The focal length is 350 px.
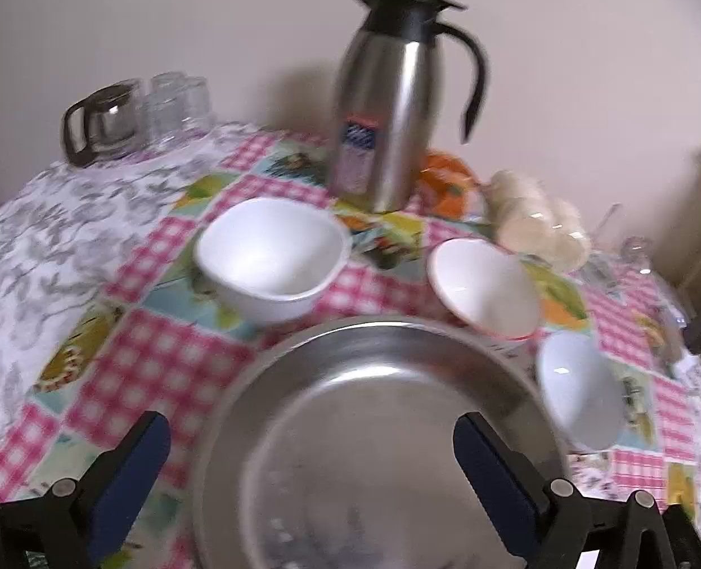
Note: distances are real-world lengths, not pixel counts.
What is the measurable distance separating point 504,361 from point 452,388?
0.137 ft

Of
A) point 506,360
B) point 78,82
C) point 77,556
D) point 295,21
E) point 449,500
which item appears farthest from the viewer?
point 78,82

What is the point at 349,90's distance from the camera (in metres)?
0.333

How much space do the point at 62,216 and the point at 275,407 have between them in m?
0.388

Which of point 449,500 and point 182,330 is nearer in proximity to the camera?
point 449,500

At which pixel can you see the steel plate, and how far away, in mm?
(367, 470), 188 mm

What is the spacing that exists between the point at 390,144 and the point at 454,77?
0.770 ft

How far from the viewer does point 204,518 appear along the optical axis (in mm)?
128

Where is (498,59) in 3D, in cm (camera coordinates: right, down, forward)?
(23.8, -35.0, 41.7)

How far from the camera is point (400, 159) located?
0.374 meters

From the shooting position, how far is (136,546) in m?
0.138

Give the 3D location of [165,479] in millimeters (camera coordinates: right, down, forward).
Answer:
(-119, 127, 176)

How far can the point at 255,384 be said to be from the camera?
18.3 cm

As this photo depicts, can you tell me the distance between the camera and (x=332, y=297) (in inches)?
12.23

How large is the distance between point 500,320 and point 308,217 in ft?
0.665

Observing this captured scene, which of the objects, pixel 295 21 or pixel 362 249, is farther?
pixel 295 21

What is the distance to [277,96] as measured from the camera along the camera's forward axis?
522 mm

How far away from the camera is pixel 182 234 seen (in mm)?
330
